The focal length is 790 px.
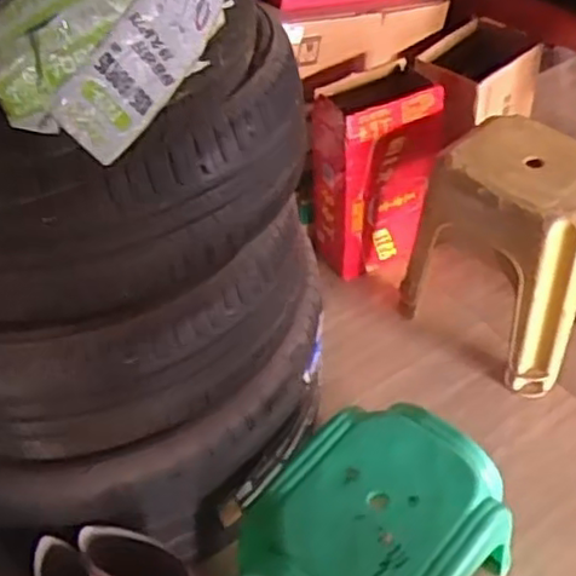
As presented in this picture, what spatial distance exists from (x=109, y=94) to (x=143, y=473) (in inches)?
20.45

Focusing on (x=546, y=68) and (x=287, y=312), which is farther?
(x=546, y=68)

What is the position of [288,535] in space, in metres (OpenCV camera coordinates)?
(0.001, 0.310, 1.016)

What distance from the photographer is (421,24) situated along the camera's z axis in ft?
5.19

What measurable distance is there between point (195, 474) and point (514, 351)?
0.62m

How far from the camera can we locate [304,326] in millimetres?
1148

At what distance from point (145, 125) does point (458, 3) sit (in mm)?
1110

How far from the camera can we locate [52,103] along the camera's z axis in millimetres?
654

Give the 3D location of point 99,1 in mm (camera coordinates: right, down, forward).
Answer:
(-154, -234, 637)

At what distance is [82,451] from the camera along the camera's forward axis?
3.140ft

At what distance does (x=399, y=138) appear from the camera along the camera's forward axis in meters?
1.43

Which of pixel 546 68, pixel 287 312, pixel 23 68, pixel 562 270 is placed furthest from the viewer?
pixel 546 68

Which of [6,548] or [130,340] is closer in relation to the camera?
[130,340]

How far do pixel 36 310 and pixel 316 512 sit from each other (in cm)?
44.1

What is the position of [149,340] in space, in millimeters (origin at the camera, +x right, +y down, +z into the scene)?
(-153, 58, 883)

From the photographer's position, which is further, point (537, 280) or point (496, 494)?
point (537, 280)

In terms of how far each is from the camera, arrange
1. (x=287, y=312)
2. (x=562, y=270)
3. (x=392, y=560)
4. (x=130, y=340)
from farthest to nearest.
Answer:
1. (x=562, y=270)
2. (x=287, y=312)
3. (x=392, y=560)
4. (x=130, y=340)

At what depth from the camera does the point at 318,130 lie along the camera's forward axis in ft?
4.83

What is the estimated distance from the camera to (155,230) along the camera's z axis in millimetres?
824

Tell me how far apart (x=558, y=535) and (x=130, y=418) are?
73.1 centimetres

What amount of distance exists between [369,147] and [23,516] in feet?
2.70

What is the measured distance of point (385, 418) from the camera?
3.733 ft

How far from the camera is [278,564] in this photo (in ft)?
3.27
